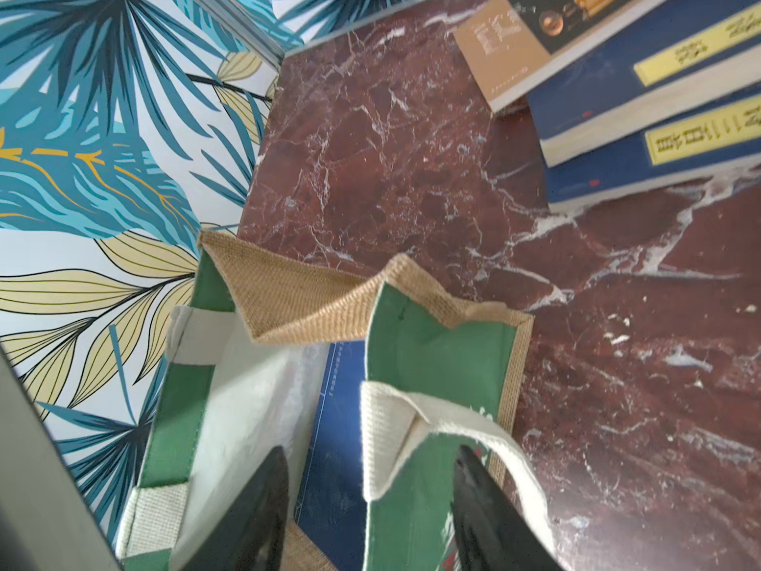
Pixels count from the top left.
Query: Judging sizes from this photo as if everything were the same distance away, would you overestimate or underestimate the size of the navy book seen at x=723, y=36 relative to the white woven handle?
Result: underestimate
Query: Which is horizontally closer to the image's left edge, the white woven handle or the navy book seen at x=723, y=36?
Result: the white woven handle
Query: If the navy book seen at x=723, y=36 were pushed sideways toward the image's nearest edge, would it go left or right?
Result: right
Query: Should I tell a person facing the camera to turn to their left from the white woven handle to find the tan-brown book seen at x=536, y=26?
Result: yes
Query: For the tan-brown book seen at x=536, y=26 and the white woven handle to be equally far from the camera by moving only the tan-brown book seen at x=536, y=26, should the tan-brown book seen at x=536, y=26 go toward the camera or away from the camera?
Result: toward the camera
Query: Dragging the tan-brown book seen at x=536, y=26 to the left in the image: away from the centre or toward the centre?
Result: toward the centre
